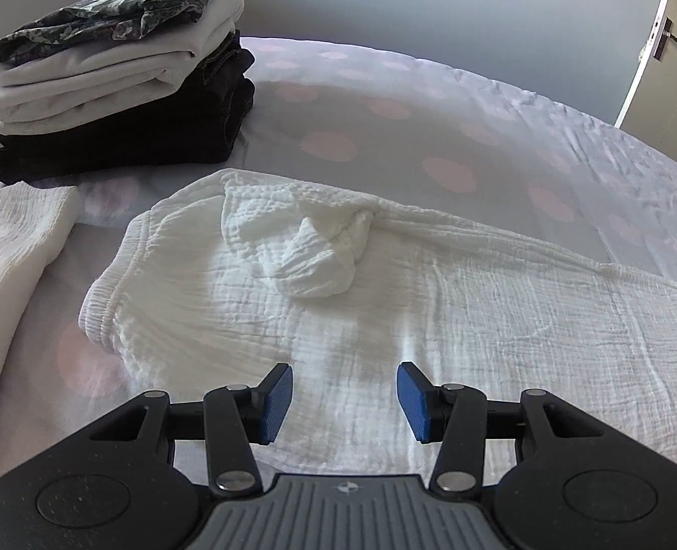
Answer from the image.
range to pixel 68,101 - 27 centimeters.
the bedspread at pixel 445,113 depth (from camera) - 59 centimeters.
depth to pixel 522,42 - 136 centimeters.
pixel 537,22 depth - 128 centimeters.
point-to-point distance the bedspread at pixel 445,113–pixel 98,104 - 53 centimeters.
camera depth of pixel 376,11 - 140 centimeters.
